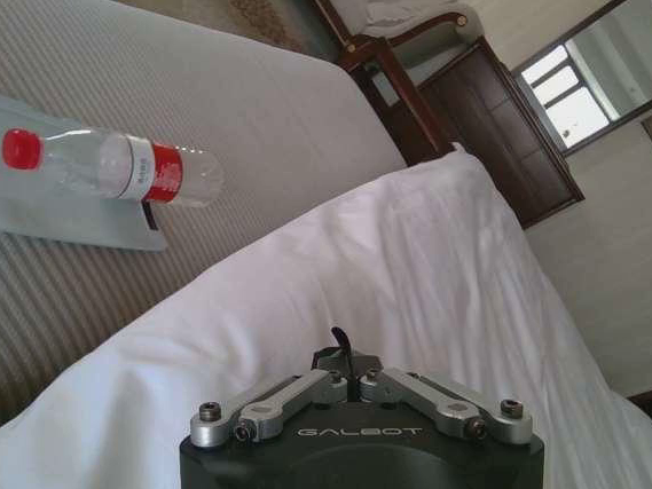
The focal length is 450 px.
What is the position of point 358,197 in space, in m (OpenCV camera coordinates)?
(0.046, -0.068, 0.659)

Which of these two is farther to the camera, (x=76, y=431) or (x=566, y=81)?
(x=566, y=81)

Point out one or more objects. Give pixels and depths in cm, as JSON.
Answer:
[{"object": "flat pale tray", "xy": [22, 202], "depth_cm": 36.6}]

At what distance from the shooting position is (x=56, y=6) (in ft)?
1.778

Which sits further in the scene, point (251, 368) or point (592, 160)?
point (592, 160)

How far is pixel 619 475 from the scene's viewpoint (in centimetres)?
86.1

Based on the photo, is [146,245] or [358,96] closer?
[146,245]

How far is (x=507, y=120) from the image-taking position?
2.804 metres

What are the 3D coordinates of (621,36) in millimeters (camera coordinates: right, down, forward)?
(1828, -1290, 2840)

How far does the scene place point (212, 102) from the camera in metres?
0.708

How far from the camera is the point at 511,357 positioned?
0.672 m

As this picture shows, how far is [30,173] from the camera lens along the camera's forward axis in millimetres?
385

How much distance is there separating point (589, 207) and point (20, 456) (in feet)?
11.766

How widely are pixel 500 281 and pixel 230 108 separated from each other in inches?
23.19

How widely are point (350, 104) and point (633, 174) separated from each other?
259.5cm

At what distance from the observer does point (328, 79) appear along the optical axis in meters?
1.280

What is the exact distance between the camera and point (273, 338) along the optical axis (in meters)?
0.257

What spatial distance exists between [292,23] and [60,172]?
9.086 ft
